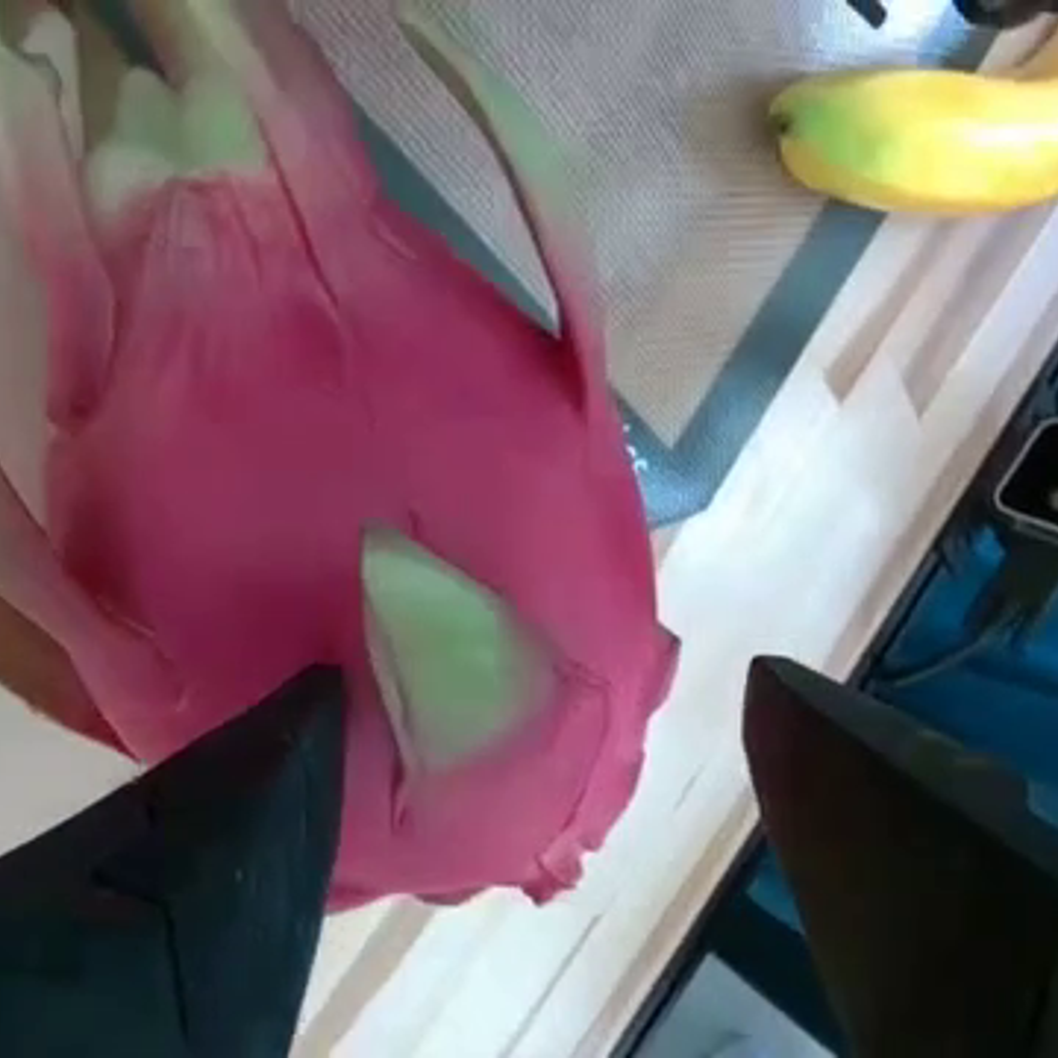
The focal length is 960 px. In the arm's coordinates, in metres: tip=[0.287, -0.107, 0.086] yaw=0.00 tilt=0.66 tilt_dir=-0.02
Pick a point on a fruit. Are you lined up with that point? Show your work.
Fruit: pixel (330, 530)
Spot straight below the gripper: (472, 662)
Error right in the image ~ -0.012 m
Error up in the image ~ 0.017 m
Image right, in the arm's axes = (cos(yaw), sin(yaw)) = (cos(0.00), sin(0.00)) = (1.000, 0.000)
Image up, in the arm's axes = (-sin(yaw), cos(yaw)) = (0.000, 1.000)
Move = error right * image right + error up * image up = -0.012 * (1.000, 0.000) + 0.017 * (0.000, 1.000) = (-0.012, 0.017) m
Goal = tip + move = (0.287, -0.107) + (-0.012, 0.017) = (0.275, -0.090) m
Length of the move = sqrt((-0.012)**2 + 0.017**2) = 0.021 m
Lined up (within 0.02 m)? 0.021 >= 0.02, so no
